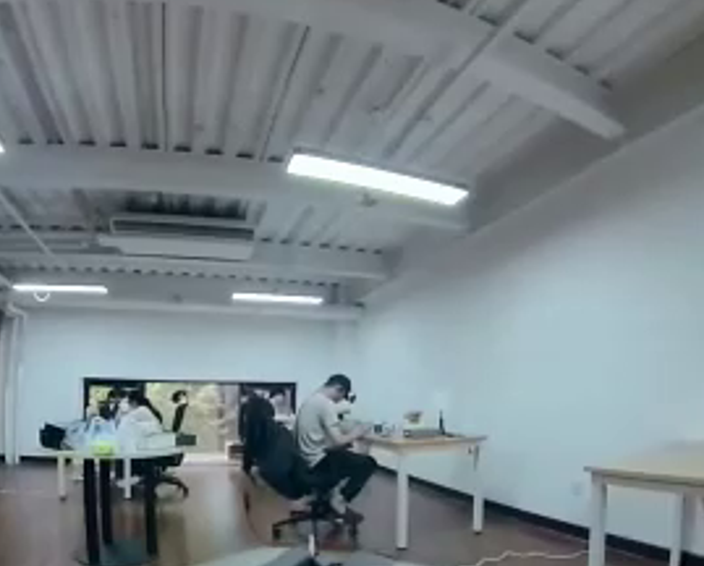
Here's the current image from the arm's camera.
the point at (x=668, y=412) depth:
1.90m
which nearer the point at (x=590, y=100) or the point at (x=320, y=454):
The point at (x=590, y=100)
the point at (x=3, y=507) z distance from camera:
2.22m
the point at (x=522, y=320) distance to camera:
3.03m
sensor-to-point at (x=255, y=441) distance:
2.37m
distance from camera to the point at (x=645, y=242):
2.17m
